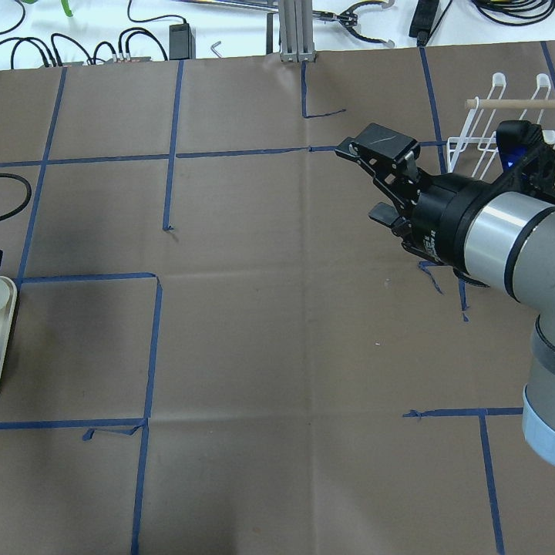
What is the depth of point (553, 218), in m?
0.37
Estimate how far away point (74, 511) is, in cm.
74.9
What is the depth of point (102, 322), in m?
0.87
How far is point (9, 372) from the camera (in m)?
0.84
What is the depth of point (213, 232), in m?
0.92
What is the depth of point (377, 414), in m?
0.78
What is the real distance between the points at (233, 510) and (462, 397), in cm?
36.3
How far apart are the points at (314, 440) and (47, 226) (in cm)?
59.2
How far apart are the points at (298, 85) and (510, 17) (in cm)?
54.3
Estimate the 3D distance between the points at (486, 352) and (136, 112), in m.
0.77
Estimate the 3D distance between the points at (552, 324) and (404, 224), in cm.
17.4
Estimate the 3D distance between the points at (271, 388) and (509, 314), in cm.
38.4
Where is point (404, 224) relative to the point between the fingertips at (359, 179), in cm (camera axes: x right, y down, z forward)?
3.5, 5.2, -5.9
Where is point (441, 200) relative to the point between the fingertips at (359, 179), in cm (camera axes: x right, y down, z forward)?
5.1, 3.9, -12.8
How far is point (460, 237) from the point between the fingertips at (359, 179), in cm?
17.0
